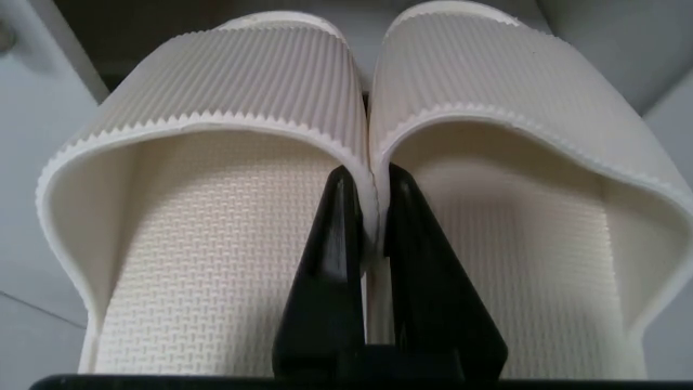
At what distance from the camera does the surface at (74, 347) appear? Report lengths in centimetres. About 65.1 cm from the camera.
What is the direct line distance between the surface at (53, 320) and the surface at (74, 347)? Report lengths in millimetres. 80 mm or so.
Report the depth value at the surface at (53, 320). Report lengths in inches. That's 26.7 in.
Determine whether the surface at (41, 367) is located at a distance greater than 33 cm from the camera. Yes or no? yes
